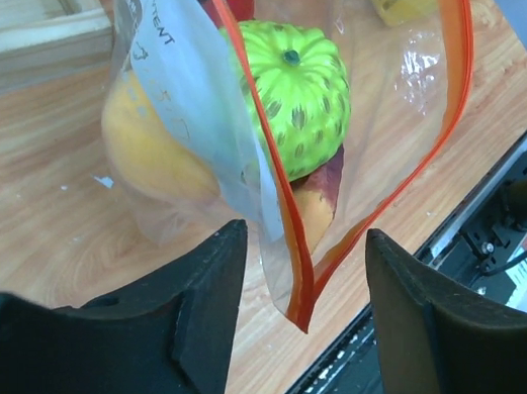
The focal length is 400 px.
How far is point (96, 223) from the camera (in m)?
0.297
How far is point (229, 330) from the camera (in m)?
0.119
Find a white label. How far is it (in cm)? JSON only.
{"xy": [180, 55], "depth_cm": 12.2}
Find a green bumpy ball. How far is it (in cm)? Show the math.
Pixel: (296, 65)
Edge pixels: (283, 24), (328, 159)
Size in pixels = sqrt((328 - 283)^2 + (159 - 24)^2) = 142 px
Real size: about 6.2 cm
Depth = focal length * real size / size in pixels = 400 * 6.2 / 142 = 17.5 cm
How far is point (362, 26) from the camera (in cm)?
47.5
